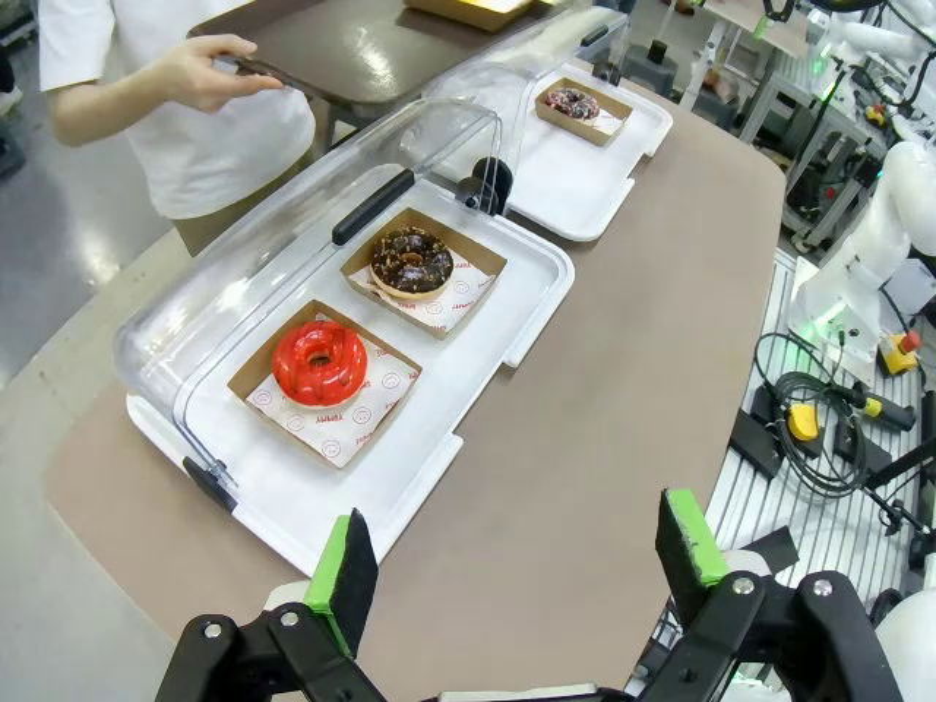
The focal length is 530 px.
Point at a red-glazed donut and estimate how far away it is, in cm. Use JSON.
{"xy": [319, 359], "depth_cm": 49.8}
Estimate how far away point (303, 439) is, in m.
0.479
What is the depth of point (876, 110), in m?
1.649
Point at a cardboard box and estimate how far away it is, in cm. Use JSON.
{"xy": [616, 108], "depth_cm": 84.9}
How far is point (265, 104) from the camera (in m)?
0.653
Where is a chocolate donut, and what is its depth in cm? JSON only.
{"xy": [411, 262], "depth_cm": 57.7}
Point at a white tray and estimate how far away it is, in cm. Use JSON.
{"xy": [290, 496], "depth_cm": 45.1}
